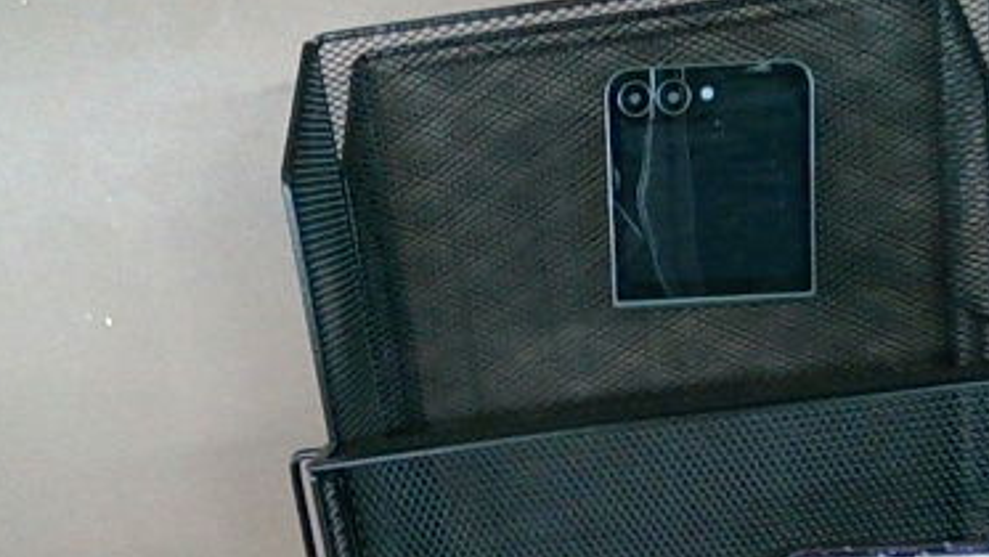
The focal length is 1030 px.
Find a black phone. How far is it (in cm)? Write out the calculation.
Pixel: (709, 141)
Opposite edges: (708, 64), (717, 300)
Apparent size = sqrt((717 - 708)^2 + (300 - 64)^2) = 236 px
True size: about 8.1 cm
Depth = focal length * true size / apparent size = 1030 * 8.1 / 236 = 35.4 cm
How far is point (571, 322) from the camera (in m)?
0.450
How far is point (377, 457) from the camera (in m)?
0.308
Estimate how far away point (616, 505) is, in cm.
45.9
